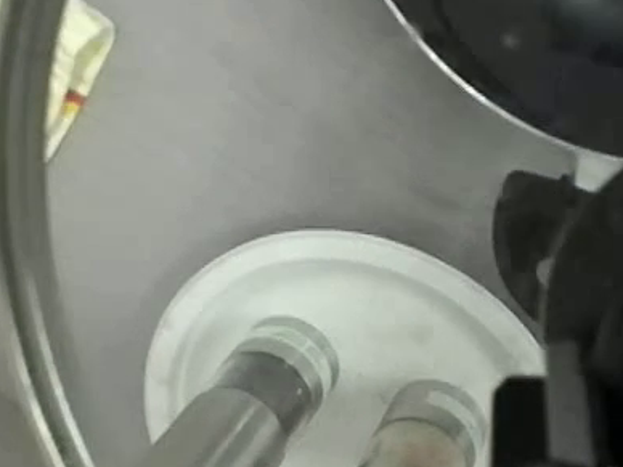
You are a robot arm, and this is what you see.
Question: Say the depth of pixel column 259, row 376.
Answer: I'd say 23.1 in.

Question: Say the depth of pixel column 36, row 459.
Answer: I'd say 26.6 in.

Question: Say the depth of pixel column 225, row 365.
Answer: I'd say 24.0 in.

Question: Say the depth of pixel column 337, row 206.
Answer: I'd say 22.8 in.

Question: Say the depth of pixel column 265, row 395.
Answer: I'd say 22.6 in.

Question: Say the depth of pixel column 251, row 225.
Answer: I'd say 23.7 in.

